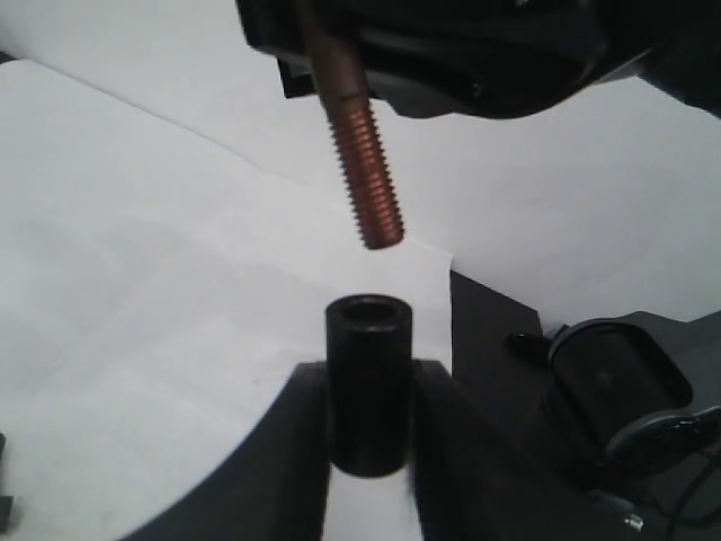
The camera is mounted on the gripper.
- est. length of the black sleeve (centimeters): 3.5
- the black sleeve - width (centimeters): 1.6
- the black sleeve observed depth (centimeters): 10.0
